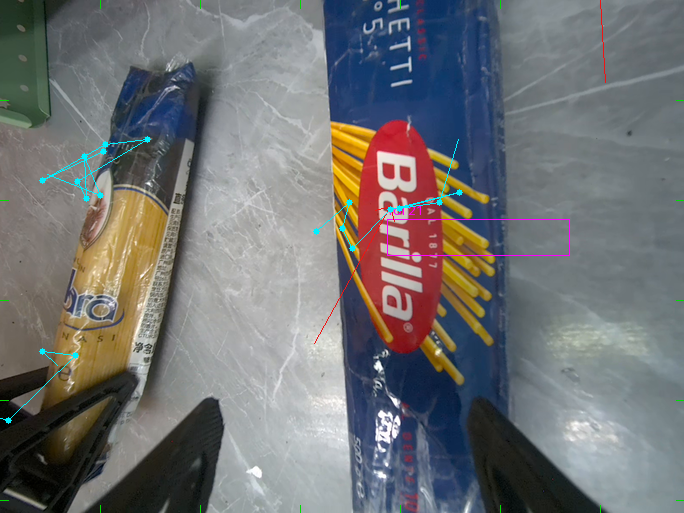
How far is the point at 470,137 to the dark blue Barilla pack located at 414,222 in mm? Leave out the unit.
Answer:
37
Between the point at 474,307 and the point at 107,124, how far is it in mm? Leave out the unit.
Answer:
337
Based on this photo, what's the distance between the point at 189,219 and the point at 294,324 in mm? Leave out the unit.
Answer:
116
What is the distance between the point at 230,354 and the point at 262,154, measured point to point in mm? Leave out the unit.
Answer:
131
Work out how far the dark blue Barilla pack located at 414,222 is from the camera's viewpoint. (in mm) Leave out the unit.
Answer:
109
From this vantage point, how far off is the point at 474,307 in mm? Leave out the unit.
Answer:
106
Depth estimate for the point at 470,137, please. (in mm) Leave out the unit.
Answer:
107
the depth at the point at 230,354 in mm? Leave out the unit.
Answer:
208
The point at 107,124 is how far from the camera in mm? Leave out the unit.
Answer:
267
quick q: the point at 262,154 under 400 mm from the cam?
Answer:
yes
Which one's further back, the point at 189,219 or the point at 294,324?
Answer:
point at 189,219
